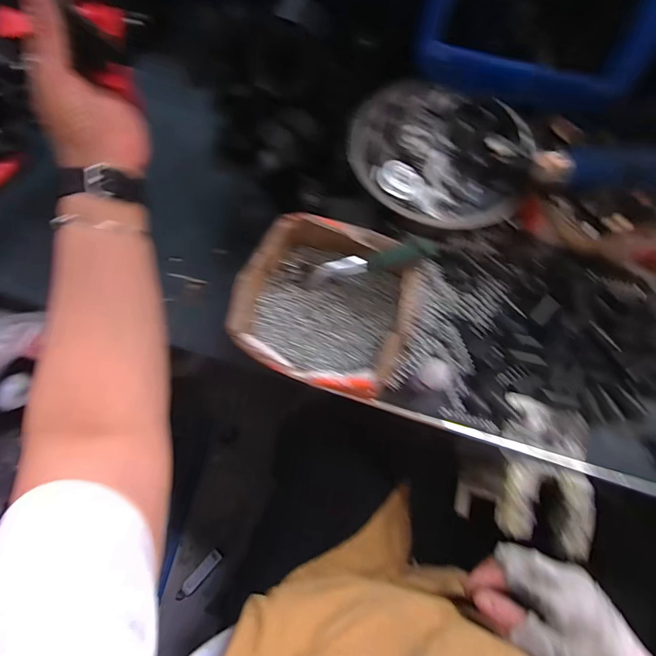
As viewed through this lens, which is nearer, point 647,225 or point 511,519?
point 511,519

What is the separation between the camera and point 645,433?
38.7 cm

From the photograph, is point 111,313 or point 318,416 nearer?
point 111,313

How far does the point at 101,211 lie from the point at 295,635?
0.345 meters

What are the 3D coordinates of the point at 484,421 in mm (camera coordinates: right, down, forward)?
(154, 92, 387)

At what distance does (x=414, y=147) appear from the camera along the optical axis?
0.431m

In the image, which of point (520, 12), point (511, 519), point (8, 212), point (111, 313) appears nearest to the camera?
point (111, 313)

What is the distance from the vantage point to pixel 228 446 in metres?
0.974

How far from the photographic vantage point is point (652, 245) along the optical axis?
0.383 metres

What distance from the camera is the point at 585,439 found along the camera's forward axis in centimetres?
38.5

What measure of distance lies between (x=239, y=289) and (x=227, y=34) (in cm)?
33.6

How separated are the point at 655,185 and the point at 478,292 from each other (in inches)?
7.73

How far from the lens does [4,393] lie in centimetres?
35.5

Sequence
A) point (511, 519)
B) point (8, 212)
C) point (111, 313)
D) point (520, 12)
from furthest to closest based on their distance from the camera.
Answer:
1. point (8, 212)
2. point (520, 12)
3. point (511, 519)
4. point (111, 313)

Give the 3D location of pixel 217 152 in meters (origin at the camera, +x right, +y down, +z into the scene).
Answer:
(-0.138, -0.218, 0.486)

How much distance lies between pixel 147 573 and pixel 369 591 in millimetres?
169

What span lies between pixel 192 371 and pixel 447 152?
1.981ft

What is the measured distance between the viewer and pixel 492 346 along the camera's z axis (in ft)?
1.340

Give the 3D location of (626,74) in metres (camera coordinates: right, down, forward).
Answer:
(0.272, -0.231, 0.357)

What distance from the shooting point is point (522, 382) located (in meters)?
0.403

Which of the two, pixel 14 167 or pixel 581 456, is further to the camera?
pixel 14 167

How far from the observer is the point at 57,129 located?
0.999ft

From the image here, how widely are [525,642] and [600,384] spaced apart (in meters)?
0.242
